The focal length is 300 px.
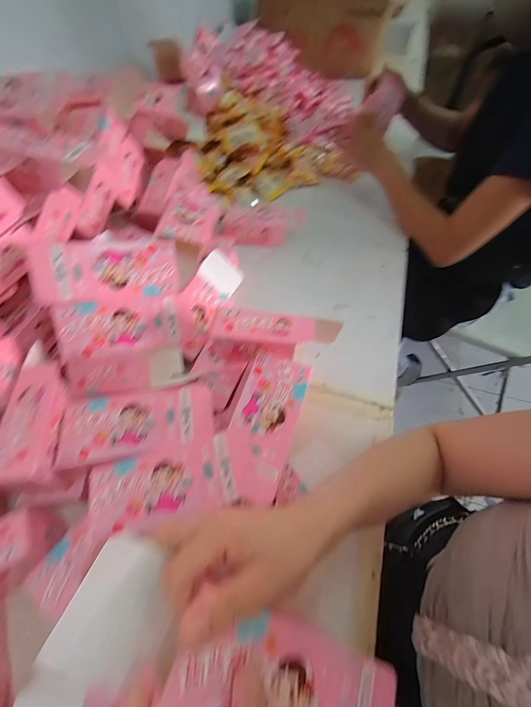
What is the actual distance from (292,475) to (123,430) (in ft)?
0.648

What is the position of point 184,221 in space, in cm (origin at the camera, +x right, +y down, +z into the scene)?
(-12.4, -20.2, 46.2)

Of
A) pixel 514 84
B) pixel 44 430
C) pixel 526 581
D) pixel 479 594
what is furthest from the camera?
pixel 514 84

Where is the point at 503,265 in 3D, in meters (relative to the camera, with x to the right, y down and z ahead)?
(0.547, -0.203, 0.693)

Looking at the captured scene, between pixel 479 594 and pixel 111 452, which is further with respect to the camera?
pixel 111 452

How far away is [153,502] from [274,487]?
4.62 inches

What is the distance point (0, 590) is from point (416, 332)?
0.941 meters

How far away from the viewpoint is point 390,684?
208mm

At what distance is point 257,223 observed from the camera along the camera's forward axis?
0.608 m

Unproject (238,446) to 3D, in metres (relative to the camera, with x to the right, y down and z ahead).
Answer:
(-0.029, 0.099, 0.320)

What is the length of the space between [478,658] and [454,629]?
0.111 feet

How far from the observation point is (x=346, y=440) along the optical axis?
1.347ft

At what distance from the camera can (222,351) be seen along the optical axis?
1.391 ft

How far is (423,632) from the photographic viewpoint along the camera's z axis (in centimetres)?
29.5

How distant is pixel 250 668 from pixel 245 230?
614 millimetres

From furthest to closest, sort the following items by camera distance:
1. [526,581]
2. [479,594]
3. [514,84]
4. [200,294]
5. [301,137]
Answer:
1. [301,137]
2. [514,84]
3. [200,294]
4. [479,594]
5. [526,581]

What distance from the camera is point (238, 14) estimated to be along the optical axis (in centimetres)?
111.6

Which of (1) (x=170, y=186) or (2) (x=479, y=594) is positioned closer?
(2) (x=479, y=594)

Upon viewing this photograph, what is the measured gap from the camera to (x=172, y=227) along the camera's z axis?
462 mm

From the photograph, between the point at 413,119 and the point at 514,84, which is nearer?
the point at 514,84

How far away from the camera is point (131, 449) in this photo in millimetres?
321

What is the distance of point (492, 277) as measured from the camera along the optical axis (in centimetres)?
71.8

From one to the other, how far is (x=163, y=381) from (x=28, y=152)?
1.100ft
